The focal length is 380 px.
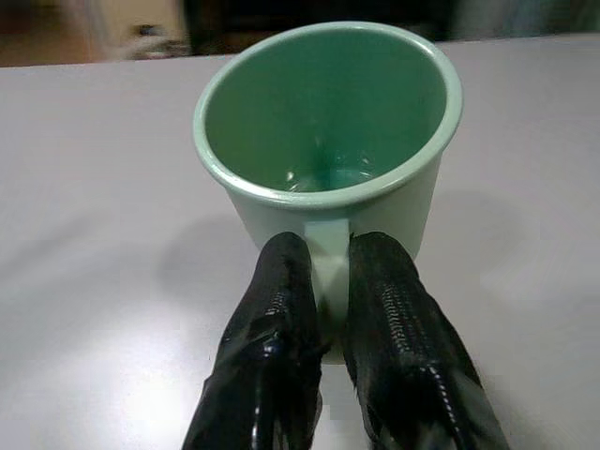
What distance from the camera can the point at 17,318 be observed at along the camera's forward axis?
0.226 m

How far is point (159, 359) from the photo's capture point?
8.18 inches

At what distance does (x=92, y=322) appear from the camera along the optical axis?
224 millimetres

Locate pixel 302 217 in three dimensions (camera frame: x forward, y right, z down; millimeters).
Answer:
(97, 0, -1)

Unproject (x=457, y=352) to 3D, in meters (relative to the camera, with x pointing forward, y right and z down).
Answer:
(0.061, 0.025, 0.021)

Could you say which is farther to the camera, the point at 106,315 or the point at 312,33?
the point at 106,315

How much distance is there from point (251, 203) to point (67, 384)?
170mm

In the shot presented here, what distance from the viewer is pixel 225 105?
0.135 m

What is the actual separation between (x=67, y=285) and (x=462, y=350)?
256 mm

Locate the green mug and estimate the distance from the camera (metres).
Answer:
(329,141), 0.178 metres

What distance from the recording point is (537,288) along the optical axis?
0.790ft

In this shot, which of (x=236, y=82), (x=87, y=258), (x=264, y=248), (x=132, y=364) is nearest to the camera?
(x=264, y=248)

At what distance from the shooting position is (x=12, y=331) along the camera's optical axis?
0.721 feet

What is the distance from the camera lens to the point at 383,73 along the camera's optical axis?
13.7 centimetres

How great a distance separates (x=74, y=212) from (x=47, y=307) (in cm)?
9.3

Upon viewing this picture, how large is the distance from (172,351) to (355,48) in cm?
17.9

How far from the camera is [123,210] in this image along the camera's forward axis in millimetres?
300

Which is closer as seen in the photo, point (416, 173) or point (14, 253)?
point (416, 173)
